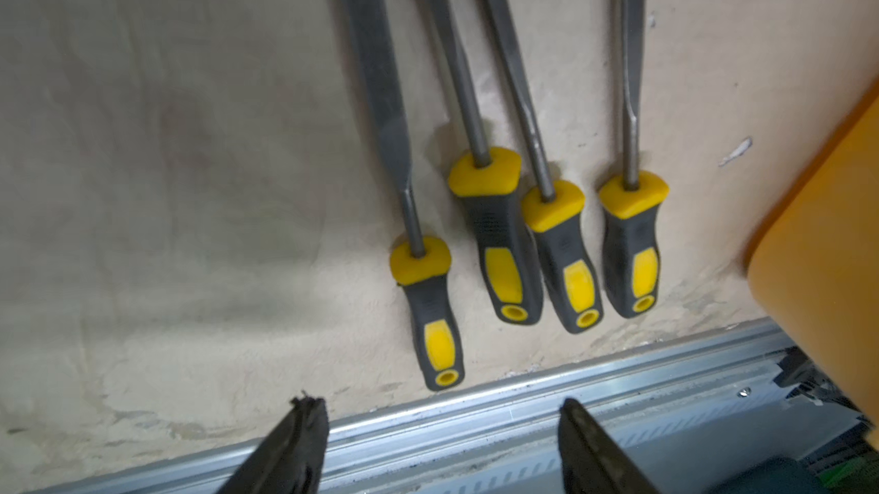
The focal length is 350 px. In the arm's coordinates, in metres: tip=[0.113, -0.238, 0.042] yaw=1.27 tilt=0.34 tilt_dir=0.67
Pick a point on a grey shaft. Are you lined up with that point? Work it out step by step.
Grey shaft: pixel (503, 22)
Where the gripper would land: (429, 361)
Gap right in the picture: about 0.020 m
Gap up in the picture: about 0.086 m
Picture right, in the arm's axes = (cos(yaw), sin(yaw)) = (cos(1.27), sin(1.27)) = (0.296, 0.955)
Picture up, in the arm's axes = (-sin(yaw), cos(yaw)) = (-0.955, 0.296)
Move = gap right * picture right + gap up * picture up = 0.020 * (0.296, 0.955) + 0.086 * (-0.955, 0.296) = (-0.076, 0.045) m
Target = tip + move = (0.113, -0.238) + (-0.076, 0.045) = (0.037, -0.193) m
Distance to move = sqrt((-0.076)^2 + 0.045^2) = 0.088 m
Lined up (within 0.02 m)? 0.088 >= 0.02, so no
